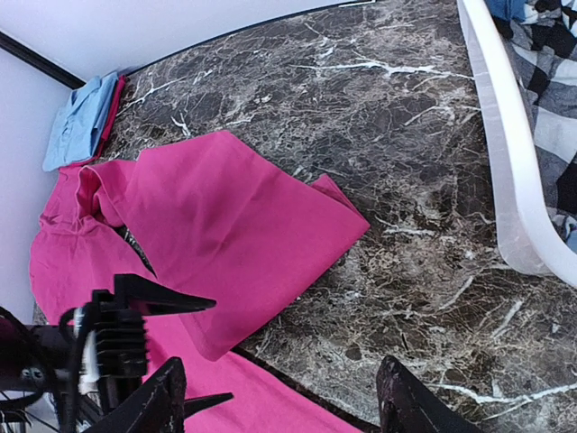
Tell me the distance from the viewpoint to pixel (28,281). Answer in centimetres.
Close to 65.1 cm.
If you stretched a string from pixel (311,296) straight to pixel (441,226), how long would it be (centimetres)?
Roughly 14.4 cm.
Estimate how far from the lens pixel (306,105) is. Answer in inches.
14.4 in from the camera.
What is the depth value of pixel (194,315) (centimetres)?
Its depth is about 33.0 cm.
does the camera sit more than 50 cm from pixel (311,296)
No.
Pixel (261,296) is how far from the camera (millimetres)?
Somewhere near 308 mm.
